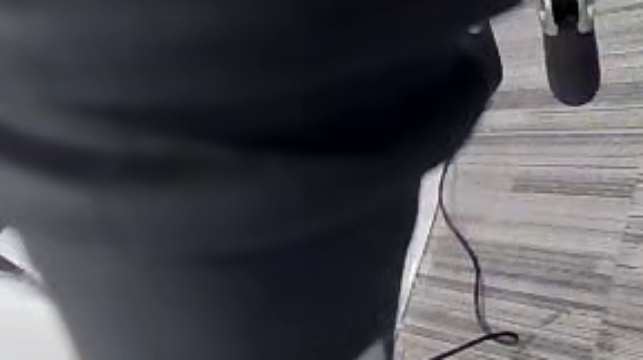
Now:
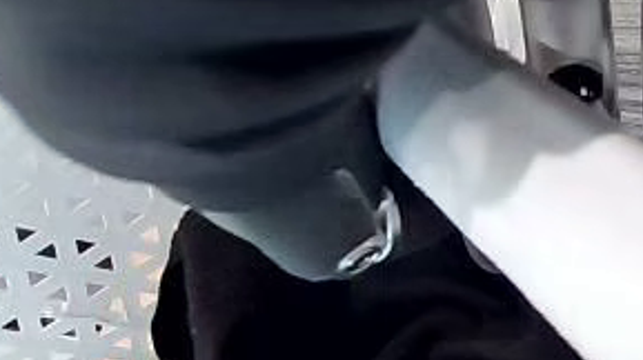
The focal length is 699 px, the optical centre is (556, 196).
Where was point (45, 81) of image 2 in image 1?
on the gripper
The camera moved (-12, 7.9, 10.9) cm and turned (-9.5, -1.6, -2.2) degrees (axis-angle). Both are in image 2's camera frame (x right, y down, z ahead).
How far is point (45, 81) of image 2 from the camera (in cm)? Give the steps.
In image 1: it moves with the camera, so can't triangulate
Estimated depth ~ 5.7 cm
